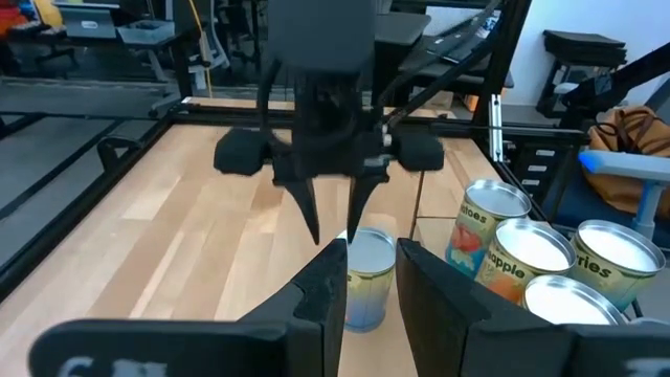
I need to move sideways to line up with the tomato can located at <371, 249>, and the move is twenty-three millimetres to the right.
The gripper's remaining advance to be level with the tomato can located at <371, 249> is two hundred thirteen millimetres.
